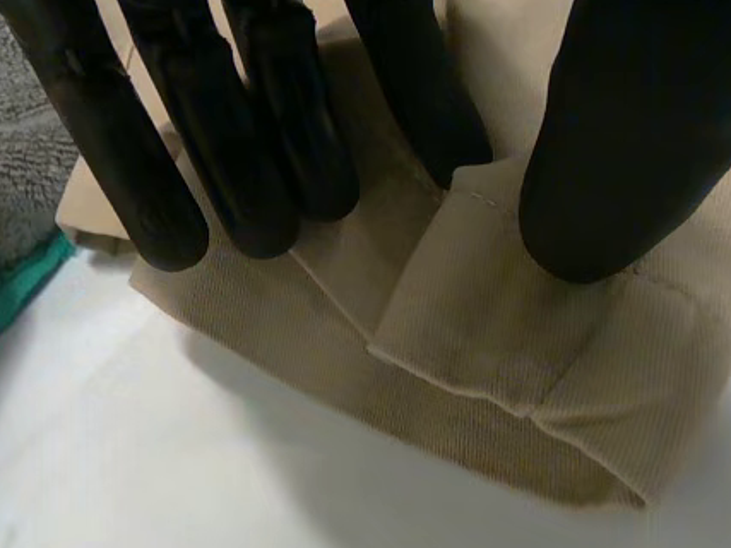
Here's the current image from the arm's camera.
Q: Need the closer of pixel [24, 269] and pixel [377, 161] to the camera.
A: pixel [377, 161]
Q: Pixel [297, 403] is how far from pixel [226, 291] in inches? Digits only.
A: 1.2
Q: From the camera's viewpoint, is pixel [273, 384] closer in than pixel [427, 475]? Return a boolean.
A: False
Q: What's the as-the-crow-flies distance from pixel [427, 475] to pixel [377, 161] in inches? Digits only.
A: 2.6
Q: Tell me the distance from the camera to pixel [461, 423]. Answer in inches. Digits only.
A: 5.5
